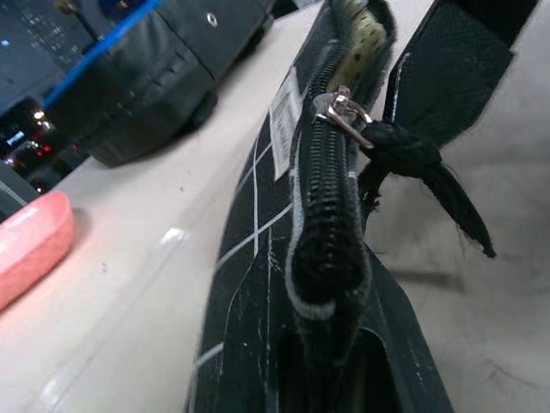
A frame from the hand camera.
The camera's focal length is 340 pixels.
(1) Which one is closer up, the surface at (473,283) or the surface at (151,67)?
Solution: surface at (473,283)
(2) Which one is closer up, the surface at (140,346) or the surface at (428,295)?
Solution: surface at (428,295)
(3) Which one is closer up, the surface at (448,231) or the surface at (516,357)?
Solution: surface at (516,357)
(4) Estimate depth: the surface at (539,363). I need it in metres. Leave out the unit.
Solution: 0.084
